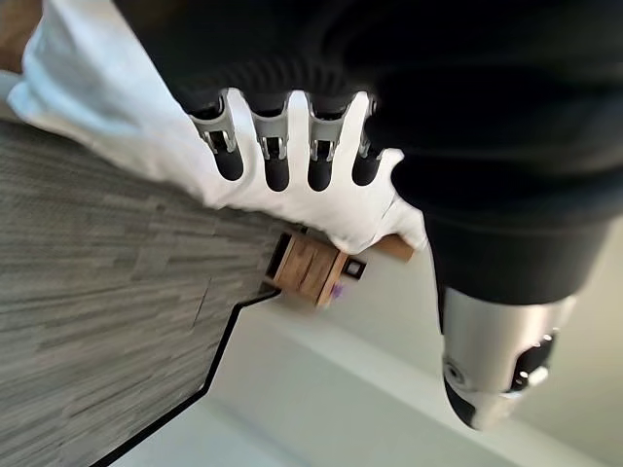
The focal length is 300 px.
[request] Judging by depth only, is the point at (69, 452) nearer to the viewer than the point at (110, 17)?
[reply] No
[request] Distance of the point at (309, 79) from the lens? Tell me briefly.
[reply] Roughly 7.0 centimetres from the viewpoint.
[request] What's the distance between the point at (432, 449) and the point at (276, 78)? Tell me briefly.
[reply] Close to 163.3 centimetres.
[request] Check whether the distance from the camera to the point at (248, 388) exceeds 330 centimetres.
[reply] No
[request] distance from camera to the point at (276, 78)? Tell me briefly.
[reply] 7.1 centimetres, roughly.
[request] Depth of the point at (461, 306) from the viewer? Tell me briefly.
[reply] Somewhere near 7.6 centimetres.
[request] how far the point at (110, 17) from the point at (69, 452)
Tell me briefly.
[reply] 131.2 centimetres or so.
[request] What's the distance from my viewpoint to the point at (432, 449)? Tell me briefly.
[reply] 132.7 centimetres.
